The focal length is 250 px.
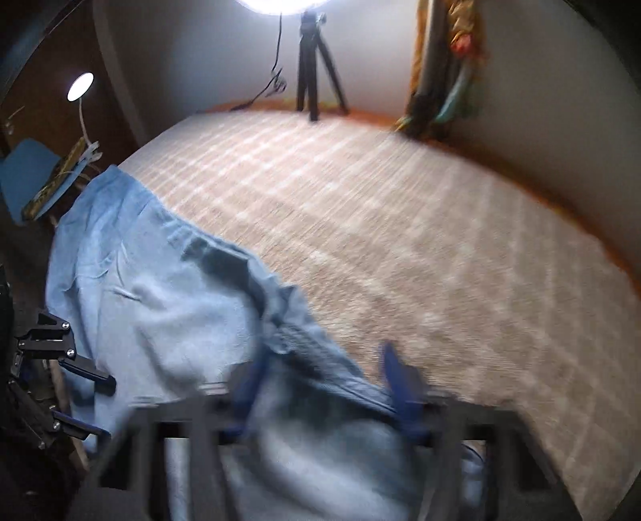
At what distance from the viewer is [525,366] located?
0.13 m

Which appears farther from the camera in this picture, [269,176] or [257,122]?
[257,122]

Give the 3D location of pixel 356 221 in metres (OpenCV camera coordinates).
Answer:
(0.030, -0.047, 0.220)

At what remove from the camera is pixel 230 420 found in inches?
2.52

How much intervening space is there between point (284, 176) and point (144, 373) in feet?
0.79

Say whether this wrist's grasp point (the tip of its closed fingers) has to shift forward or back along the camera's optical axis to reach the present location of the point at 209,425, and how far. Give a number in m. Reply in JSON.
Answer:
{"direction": "back", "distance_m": 0.073}

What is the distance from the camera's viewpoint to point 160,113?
0.74m

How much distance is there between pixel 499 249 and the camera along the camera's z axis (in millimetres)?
192

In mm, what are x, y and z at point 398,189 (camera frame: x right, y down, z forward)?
(79, -88, 241)

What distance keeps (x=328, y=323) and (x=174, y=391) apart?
4.63 inches

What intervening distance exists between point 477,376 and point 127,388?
0.25m

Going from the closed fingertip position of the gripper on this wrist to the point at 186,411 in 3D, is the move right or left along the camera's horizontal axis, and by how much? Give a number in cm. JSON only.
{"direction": "left", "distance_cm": 4.4}

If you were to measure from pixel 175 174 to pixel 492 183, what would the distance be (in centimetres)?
46.0

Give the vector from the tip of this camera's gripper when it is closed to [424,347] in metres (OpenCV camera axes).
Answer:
(0.069, 0.015, 0.025)

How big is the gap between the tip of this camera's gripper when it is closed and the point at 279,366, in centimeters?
3.0

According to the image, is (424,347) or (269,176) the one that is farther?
(269,176)

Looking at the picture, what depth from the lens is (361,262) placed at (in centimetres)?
19.5

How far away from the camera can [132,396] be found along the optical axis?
0.12 m

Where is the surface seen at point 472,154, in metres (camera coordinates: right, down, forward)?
(0.219, -0.174, 0.284)

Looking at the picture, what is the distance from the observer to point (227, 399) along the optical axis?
0.07m

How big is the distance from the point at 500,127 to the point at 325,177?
0.28 meters

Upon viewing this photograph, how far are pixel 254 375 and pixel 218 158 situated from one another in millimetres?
339

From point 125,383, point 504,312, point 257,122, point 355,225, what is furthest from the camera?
point 257,122

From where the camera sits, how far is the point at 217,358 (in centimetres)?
13.5

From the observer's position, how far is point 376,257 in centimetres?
19.6

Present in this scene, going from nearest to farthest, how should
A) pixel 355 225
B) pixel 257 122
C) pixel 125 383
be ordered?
1. pixel 125 383
2. pixel 355 225
3. pixel 257 122
